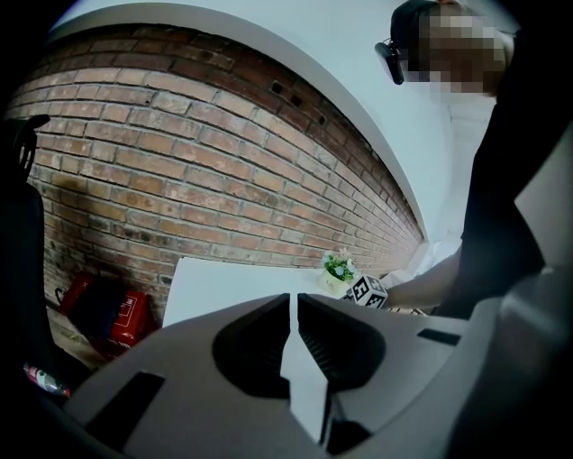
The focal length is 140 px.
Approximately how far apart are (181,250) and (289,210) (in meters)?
0.422

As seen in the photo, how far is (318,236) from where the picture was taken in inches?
25.60

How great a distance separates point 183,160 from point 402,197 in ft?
4.500

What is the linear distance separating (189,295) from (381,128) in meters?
0.817

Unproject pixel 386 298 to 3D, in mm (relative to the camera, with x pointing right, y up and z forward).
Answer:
(284, -198, 310)

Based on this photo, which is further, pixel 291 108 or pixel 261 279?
pixel 261 279

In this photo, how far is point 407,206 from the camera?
1005mm

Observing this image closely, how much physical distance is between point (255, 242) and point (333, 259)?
0.344 metres

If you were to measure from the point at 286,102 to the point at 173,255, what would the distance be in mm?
644

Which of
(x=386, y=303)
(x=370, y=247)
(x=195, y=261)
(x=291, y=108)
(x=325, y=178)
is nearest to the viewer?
(x=386, y=303)

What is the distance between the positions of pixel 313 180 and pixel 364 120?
297mm

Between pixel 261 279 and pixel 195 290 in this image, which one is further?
pixel 261 279

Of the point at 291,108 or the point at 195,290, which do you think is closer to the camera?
the point at 195,290

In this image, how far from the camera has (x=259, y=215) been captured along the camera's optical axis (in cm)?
47.9

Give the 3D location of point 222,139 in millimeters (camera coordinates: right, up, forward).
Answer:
(-186, 260, 330)

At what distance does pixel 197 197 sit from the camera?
36.9 centimetres

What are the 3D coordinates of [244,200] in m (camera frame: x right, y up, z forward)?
(-0.139, 0.096, 0.435)

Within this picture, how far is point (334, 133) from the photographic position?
1.496 feet

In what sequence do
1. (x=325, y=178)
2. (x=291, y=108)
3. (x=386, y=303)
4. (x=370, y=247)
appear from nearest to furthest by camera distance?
(x=386, y=303)
(x=291, y=108)
(x=325, y=178)
(x=370, y=247)

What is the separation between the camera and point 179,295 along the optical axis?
28.2 cm

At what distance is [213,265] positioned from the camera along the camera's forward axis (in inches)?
17.71

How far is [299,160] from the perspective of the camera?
0.453 m

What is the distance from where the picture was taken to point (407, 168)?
0.536 metres
